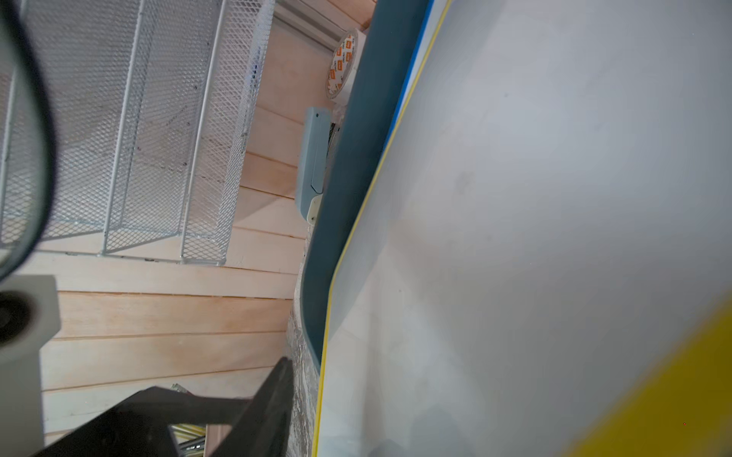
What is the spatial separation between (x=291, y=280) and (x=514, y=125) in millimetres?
462

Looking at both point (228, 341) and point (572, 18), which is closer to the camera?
point (572, 18)

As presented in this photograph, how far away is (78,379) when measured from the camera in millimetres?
368

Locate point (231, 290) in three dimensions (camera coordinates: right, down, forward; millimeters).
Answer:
(-208, 106, 445)

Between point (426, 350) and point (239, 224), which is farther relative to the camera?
point (239, 224)

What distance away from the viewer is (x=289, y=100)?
1.374 feet

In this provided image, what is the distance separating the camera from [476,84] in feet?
0.288

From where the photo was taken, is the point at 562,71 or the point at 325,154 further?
the point at 325,154

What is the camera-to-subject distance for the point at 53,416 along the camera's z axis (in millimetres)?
361

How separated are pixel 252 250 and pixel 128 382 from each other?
0.861 feet

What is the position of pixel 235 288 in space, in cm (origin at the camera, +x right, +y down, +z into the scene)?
(-20.3, 10.4, 44.7)

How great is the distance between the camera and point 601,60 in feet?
0.192

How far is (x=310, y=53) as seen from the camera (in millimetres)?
418

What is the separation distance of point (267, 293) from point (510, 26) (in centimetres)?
47.7

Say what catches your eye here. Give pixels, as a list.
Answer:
- rack (139, 139)

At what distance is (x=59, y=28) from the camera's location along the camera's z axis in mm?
243

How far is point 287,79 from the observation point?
0.410 metres

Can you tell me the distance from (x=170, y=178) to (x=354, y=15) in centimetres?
34.9
